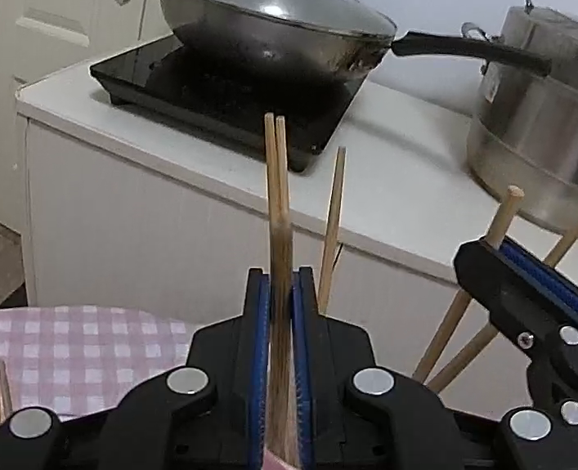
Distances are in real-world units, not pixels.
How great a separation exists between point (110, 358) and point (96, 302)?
28.7 centimetres

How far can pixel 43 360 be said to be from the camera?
336 mm

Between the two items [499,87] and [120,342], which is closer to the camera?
[120,342]

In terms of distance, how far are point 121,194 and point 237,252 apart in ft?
0.456

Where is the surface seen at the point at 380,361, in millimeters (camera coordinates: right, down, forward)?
(98, 139, 532)

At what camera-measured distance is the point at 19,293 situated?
120.9 centimetres

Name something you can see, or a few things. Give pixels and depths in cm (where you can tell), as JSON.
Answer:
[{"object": "pink checked worktop", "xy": [81, 356], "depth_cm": 35.0}, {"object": "upright wooden chopstick", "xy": [275, 185]}]

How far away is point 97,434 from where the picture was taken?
0.246ft

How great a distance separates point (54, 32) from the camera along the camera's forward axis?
99.2 cm

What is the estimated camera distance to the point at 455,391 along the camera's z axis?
0.525 metres

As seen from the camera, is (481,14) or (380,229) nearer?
(380,229)

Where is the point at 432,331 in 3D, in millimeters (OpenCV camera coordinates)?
(144, 101, 495)

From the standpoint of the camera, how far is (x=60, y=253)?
59.8cm

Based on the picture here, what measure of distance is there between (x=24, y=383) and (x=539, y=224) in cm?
55.9

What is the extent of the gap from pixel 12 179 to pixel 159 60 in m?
0.934

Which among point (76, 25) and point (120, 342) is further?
point (76, 25)

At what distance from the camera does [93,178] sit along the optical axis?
51.8 cm

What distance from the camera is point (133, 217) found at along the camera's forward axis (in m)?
0.527
